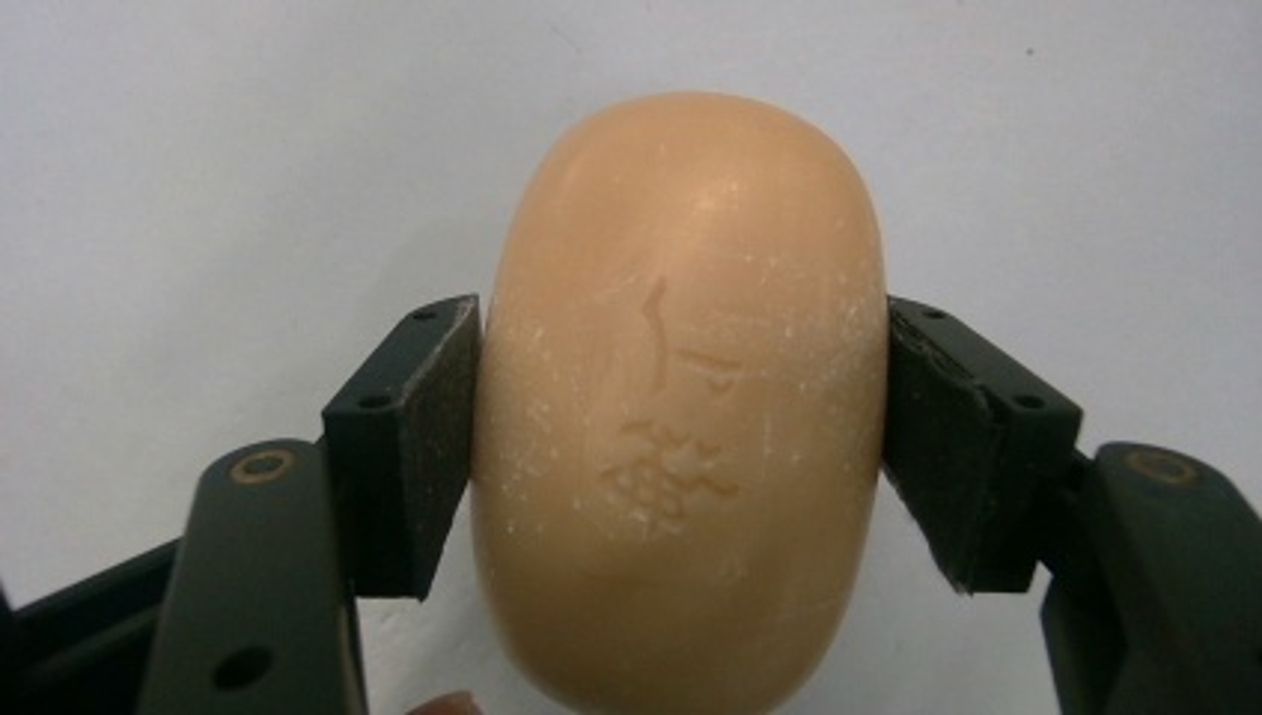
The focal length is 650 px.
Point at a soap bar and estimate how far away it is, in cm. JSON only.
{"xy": [680, 373], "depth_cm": 8.1}
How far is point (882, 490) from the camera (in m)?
0.139
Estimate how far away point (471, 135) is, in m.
0.149
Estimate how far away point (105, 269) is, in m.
0.145
